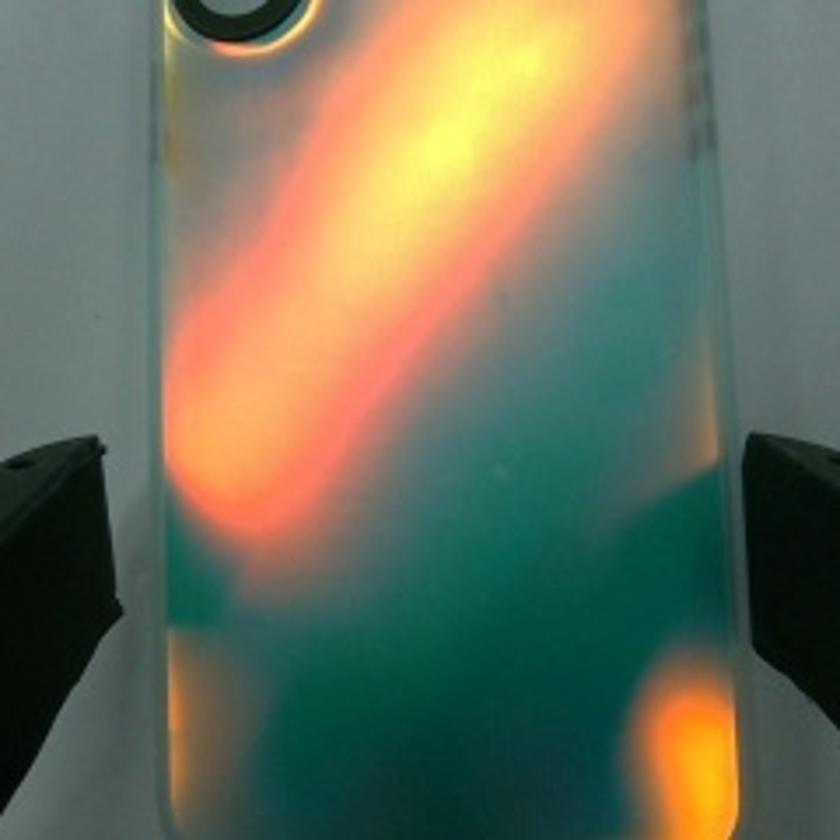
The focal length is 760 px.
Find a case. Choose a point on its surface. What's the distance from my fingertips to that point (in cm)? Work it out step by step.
Where the fingertips would meet: pixel (425, 470), depth ≈ 11.4 cm
Case: pixel (442, 435), depth ≈ 10.8 cm
Ahead = object depth − fingertip depth = 10.8 − 11.4 = -0.6 cm
Right of the fingertips ≈ 0.2 cm
Down from the fingertips ≈ -0.5 cm
Straight-line distance = √(ahead² + right² + down²) = √((-0.6)² + 0.2² + (-0.5)²) = 0.8 cm
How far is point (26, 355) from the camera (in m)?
0.116
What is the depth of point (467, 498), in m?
0.104
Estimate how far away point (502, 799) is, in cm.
9.0
